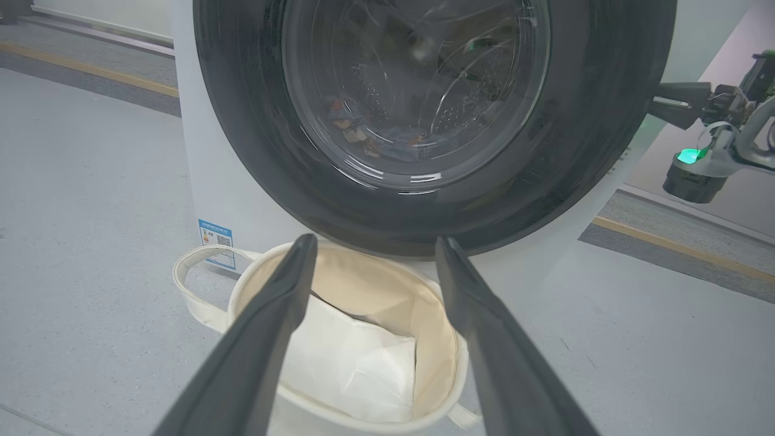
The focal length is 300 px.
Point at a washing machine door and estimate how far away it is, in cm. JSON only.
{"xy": [581, 139], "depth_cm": 30.1}
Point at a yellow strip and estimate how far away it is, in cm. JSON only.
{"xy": [678, 248], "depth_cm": 108.2}
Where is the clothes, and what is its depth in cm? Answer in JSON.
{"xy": [363, 129], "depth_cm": 47.1}
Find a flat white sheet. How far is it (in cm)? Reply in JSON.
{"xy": [357, 363], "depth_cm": 46.5}
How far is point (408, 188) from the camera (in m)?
0.425
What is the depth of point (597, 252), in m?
1.024
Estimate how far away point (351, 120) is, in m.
0.467
